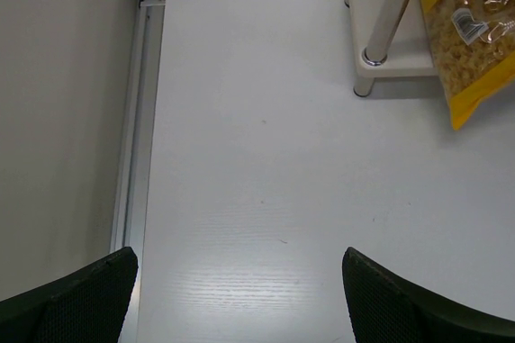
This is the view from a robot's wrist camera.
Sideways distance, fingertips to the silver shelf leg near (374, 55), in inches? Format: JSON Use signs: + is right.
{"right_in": 5.8}
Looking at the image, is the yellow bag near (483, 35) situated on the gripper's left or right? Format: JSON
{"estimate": "right"}
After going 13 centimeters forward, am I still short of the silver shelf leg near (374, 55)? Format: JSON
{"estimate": true}
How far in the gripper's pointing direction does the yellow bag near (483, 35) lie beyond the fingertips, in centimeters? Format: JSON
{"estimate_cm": 29.1}
